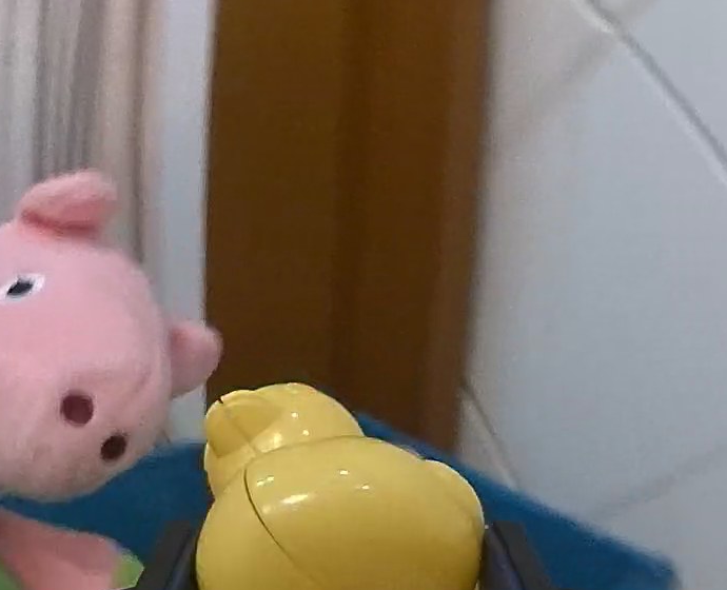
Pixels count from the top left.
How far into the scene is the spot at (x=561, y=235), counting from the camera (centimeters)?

68.6 centimeters

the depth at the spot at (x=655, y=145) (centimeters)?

59.0 centimeters

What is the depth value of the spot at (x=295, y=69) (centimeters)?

75.2 centimeters

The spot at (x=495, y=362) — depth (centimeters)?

76.5 centimeters

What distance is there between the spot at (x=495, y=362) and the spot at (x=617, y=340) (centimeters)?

16.6 centimeters

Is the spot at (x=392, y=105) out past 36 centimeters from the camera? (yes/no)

yes

